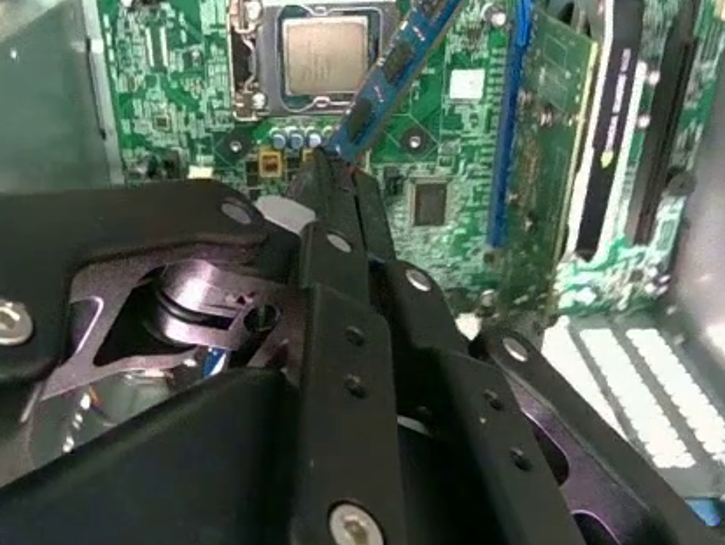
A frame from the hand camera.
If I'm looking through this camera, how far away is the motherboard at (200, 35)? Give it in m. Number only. 0.262
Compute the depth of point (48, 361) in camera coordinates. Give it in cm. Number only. 7.0
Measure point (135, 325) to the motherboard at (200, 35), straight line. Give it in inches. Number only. 7.2
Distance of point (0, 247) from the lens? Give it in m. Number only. 0.079
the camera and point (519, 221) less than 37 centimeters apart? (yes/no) Yes
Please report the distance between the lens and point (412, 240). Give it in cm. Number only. 31.7
